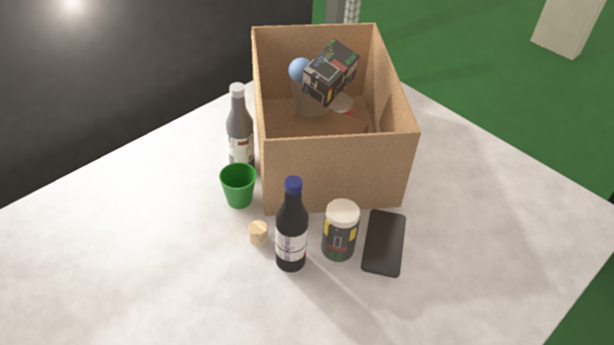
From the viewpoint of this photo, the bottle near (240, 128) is 1.079 m away.
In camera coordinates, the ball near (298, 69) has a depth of 1.152 m.
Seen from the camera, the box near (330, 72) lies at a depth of 1.099 m.
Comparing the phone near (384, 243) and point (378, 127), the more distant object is point (378, 127).
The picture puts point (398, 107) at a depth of 1.096 m.
